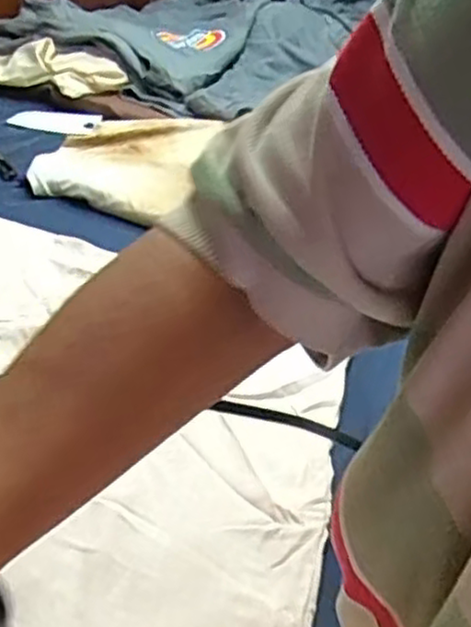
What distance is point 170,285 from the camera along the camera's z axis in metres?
0.274

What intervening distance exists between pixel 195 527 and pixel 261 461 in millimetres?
80

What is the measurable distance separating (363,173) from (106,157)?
708 millimetres

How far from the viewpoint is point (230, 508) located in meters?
0.497

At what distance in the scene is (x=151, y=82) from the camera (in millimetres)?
1036

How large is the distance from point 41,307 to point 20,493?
0.428m

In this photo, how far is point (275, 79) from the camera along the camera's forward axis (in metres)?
1.274

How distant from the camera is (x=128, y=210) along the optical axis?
0.799 meters

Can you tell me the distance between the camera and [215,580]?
0.453 meters

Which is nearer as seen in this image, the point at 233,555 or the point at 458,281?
the point at 458,281

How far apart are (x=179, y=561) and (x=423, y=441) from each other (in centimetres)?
25.6

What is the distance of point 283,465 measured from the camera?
1.766 ft

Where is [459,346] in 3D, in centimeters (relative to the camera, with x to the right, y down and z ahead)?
(6.8, 1.0, 23.4)

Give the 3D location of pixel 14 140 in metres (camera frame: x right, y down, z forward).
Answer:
(-0.301, -0.236, 0.943)

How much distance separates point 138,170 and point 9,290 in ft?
0.951

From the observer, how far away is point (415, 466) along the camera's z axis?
0.252 meters

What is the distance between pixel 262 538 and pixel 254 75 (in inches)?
35.94

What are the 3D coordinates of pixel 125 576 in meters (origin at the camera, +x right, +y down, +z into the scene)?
(-0.068, 0.158, 0.438)

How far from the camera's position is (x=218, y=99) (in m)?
1.032
